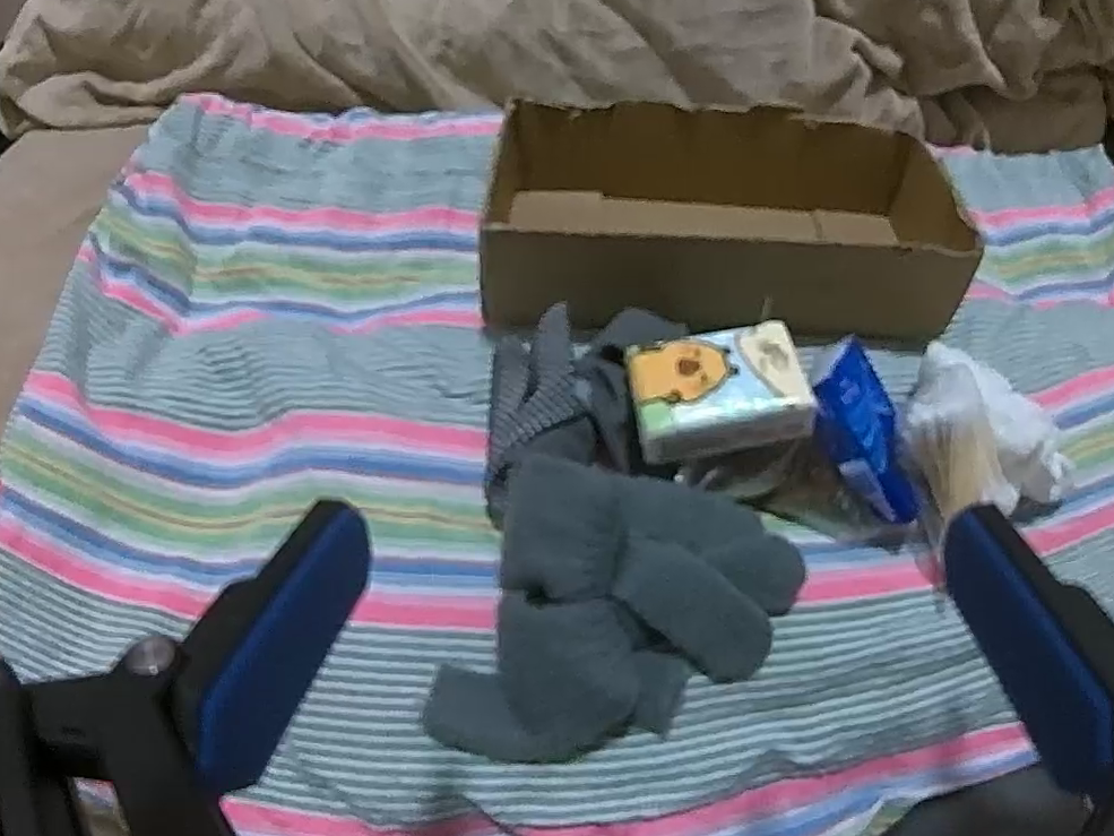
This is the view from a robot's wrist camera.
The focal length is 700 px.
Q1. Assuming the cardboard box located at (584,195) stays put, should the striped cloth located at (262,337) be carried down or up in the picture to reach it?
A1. up

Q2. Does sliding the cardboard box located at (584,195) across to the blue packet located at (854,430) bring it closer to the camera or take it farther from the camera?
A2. closer

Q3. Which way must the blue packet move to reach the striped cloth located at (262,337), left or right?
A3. left

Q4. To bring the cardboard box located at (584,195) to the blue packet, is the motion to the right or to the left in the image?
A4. right

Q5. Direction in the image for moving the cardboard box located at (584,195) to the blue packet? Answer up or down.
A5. down

